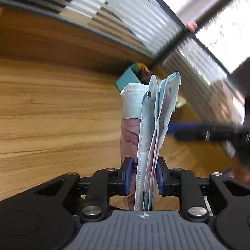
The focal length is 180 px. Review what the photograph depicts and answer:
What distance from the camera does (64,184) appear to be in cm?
8.2

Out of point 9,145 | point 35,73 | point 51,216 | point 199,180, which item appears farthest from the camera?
point 35,73

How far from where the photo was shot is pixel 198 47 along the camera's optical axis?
2.325 feet

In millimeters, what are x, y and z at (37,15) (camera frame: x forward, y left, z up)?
(336, 222, 259)

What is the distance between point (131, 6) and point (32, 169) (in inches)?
21.13

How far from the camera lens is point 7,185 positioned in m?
0.225

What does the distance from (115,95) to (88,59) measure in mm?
158

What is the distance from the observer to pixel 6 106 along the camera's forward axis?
301 mm

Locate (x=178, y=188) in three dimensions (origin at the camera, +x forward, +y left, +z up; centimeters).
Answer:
(8.9, -2.8, -3.4)

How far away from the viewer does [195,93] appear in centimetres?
74.1

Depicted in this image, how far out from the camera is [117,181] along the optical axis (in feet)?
0.312

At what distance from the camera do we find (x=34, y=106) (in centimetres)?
35.6

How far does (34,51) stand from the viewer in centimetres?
42.3

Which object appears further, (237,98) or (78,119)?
(237,98)

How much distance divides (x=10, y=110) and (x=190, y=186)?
1.151 feet

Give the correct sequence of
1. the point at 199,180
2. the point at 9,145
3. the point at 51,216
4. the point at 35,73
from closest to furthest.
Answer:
the point at 51,216 → the point at 199,180 → the point at 9,145 → the point at 35,73

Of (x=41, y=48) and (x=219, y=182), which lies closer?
(x=219, y=182)

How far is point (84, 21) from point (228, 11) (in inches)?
64.75

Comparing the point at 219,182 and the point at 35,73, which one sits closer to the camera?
the point at 219,182

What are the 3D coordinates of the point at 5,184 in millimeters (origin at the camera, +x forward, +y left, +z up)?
(223, 190, -93)

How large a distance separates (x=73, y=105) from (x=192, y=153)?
54.6cm

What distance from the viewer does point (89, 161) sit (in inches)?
14.75

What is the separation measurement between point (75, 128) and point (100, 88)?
0.738ft
